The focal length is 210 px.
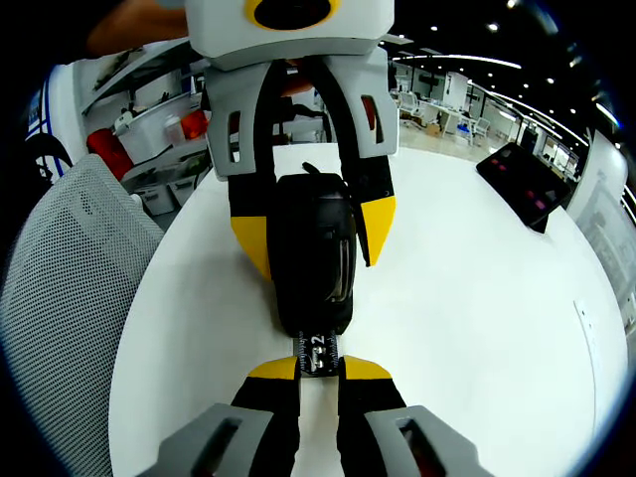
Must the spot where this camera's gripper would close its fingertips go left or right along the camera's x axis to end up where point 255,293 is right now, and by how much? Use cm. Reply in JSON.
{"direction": "left", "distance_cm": 5.7}

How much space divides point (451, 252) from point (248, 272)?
0.664 ft

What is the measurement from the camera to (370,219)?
0.117m

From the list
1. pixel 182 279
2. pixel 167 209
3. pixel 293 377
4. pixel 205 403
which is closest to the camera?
pixel 293 377

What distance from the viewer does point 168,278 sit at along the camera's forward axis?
0.561ft

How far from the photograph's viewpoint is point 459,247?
19.6 cm

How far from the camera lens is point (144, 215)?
0.654 feet

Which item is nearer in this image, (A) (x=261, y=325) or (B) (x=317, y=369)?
(B) (x=317, y=369)

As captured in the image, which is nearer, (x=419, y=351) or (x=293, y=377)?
(x=293, y=377)

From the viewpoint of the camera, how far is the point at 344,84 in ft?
0.254

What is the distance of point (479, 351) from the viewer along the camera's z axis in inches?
4.65

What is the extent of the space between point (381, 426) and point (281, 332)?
0.107m

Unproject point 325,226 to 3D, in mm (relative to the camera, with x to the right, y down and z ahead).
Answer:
(2, -13, 98)

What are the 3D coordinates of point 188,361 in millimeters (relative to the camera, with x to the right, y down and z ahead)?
(-98, 80, 119)

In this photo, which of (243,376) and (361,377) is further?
(243,376)

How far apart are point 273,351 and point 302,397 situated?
0.123 ft

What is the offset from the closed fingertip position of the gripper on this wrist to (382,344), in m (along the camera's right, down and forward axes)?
(0.039, 0.002, 0.008)

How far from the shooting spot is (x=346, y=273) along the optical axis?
10.5cm

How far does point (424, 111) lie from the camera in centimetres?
307.8

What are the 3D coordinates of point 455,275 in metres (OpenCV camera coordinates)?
(0.129, 0.021, 0.170)

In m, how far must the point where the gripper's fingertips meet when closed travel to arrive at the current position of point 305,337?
0.016

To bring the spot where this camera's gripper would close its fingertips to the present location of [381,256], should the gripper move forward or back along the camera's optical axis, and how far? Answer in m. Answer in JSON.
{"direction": "forward", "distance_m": 0.064}

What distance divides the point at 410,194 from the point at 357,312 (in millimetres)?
200

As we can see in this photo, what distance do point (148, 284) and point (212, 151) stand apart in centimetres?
16.8

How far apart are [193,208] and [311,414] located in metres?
0.289

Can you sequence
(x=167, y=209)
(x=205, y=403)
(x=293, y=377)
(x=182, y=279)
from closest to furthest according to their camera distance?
(x=293, y=377) → (x=205, y=403) → (x=182, y=279) → (x=167, y=209)

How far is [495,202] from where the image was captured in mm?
273
